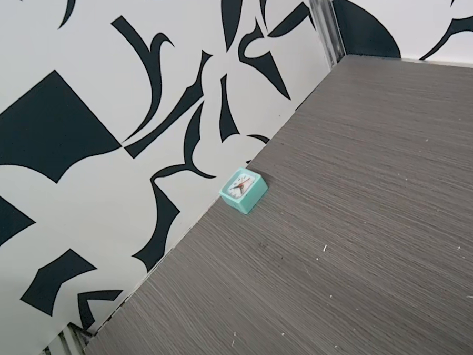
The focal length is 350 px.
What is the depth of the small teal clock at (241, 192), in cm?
54.5
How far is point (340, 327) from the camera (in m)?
0.41
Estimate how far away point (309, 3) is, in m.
0.73
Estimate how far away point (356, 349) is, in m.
0.38
